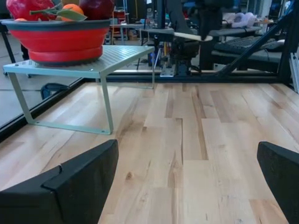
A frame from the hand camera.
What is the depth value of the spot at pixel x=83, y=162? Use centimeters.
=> 8.1 cm
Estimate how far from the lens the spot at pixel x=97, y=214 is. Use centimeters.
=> 8.8 cm
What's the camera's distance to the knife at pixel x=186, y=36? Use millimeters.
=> 683 mm
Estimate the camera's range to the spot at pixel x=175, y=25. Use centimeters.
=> 68.1 cm
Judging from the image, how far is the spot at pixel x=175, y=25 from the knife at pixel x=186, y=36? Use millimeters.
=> 53 mm
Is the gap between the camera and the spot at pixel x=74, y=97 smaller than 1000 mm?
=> yes
